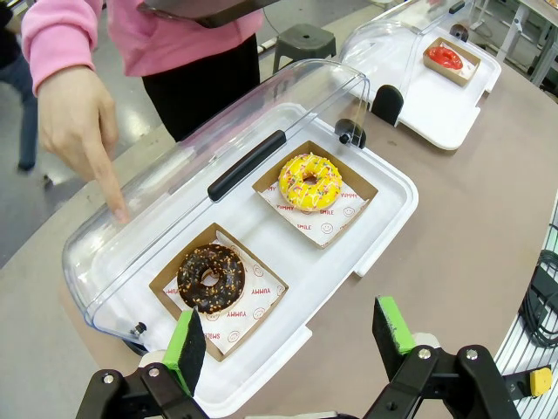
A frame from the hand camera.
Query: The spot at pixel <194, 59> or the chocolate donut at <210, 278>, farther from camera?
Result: The spot at pixel <194, 59>.
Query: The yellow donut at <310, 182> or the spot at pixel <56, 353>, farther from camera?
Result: The spot at pixel <56, 353>.
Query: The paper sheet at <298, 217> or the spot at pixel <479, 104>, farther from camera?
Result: The spot at pixel <479, 104>.
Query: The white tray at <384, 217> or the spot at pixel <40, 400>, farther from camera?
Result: The spot at pixel <40, 400>.
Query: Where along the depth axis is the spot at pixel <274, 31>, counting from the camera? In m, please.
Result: 2.169 m.
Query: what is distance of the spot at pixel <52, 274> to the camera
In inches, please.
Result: 53.4 in.
